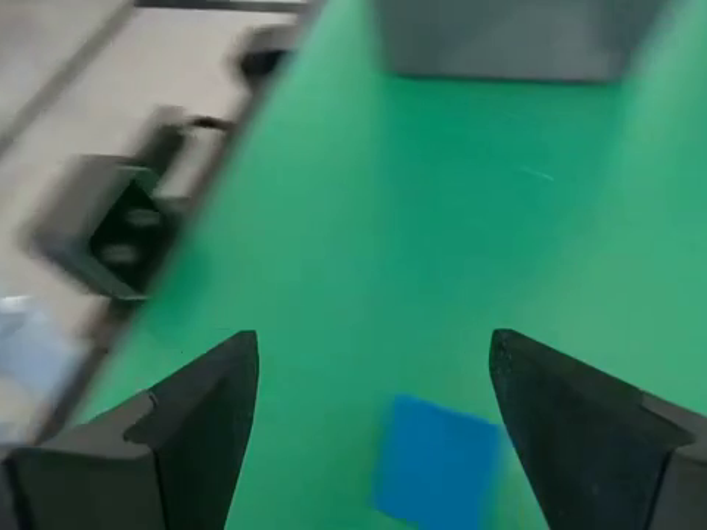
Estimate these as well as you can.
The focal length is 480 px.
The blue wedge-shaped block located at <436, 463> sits 15 cm from the camera.
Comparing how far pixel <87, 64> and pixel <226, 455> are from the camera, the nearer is pixel <226, 455>.
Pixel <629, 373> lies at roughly 16 cm from the camera.
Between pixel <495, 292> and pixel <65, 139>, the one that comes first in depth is pixel <495, 292>.
